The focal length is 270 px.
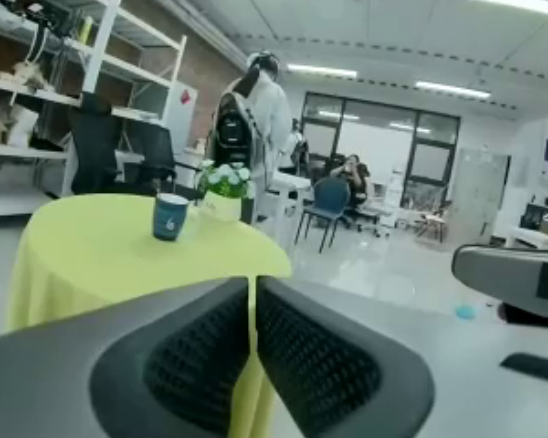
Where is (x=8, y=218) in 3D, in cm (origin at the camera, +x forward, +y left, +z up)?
(178.1, 219.7, -13.4)

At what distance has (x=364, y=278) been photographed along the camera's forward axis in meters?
3.074

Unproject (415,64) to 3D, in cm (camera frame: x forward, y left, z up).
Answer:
(383.8, -240.5, 239.7)

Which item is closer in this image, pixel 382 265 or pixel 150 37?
pixel 150 37

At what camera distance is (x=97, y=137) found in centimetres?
187.9

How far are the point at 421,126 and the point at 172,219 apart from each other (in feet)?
19.309

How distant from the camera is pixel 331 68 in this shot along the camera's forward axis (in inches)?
176.68

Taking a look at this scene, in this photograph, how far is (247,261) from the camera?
26.86 inches

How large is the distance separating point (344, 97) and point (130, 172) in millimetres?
4444

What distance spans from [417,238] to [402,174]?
51.30 inches

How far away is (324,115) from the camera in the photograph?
527.3 cm

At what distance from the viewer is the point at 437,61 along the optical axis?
12.222 feet

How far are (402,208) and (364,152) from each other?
56.69 inches

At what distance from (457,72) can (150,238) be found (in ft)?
16.708

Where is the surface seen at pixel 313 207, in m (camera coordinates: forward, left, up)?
(3.623, -0.508, 0.145)

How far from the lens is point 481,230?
539.0 cm

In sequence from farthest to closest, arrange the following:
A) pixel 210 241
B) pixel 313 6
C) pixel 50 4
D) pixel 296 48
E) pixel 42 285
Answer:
pixel 296 48 > pixel 313 6 > pixel 50 4 > pixel 210 241 > pixel 42 285

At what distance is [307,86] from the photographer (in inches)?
207.90

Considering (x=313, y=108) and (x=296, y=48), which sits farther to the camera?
(x=313, y=108)

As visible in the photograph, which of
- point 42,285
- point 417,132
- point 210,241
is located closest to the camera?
point 42,285

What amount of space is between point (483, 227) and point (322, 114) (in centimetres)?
422.8

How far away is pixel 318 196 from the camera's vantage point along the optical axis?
3.608 metres

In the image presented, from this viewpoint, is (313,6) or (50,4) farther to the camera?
(313,6)
